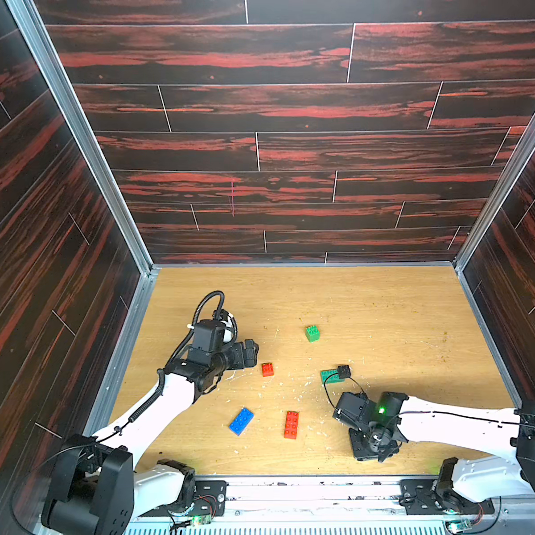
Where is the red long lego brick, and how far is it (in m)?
(291, 420), 0.856 m
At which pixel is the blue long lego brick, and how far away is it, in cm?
(243, 419), 84.8 cm
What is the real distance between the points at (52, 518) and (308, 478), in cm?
53.5
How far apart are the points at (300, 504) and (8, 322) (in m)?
0.732
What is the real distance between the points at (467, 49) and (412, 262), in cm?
64.9
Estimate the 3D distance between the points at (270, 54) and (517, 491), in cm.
96.9
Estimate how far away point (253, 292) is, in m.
1.146
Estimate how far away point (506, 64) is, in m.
0.758
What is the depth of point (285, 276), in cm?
120.1
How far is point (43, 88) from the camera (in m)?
0.770
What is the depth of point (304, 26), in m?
0.688
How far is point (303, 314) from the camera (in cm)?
108.5
